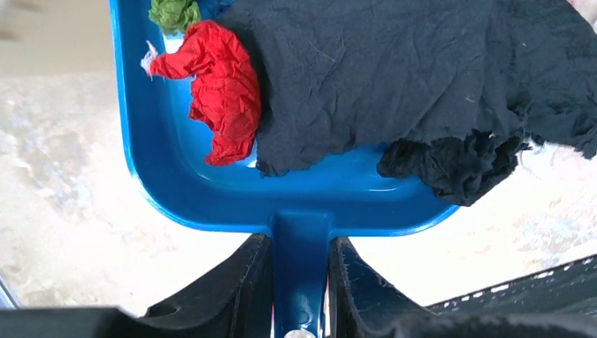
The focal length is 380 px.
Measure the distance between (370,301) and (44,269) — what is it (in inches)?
19.79

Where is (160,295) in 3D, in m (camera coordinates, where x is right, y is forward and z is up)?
(-0.158, 0.447, -0.146)

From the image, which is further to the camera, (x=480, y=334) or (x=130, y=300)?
(x=130, y=300)

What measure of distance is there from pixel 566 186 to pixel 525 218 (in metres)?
0.048

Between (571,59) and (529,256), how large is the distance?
0.341 meters

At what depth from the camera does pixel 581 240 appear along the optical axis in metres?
0.361

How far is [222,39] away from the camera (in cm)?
11.0

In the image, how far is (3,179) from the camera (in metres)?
0.435

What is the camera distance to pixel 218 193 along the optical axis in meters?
0.145

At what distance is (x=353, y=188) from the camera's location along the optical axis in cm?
14.3

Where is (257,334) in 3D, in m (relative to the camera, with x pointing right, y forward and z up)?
(-0.009, 0.090, -0.039)

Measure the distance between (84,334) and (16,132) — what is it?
18.80 inches

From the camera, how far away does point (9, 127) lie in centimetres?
41.7

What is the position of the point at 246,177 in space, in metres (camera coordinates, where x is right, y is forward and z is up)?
(-0.020, 0.146, -0.003)

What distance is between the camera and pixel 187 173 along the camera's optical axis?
0.145 meters

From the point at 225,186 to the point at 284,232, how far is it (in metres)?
0.032

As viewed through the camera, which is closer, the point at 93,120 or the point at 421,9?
the point at 421,9

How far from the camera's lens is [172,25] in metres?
0.128

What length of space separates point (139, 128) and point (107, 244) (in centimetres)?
36.5

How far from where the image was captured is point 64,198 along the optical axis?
0.431 m

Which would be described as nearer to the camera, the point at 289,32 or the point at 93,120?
the point at 289,32

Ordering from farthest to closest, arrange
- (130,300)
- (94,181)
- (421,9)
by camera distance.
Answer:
(130,300)
(94,181)
(421,9)

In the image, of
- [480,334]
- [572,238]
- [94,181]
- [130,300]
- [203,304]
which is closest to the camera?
[480,334]
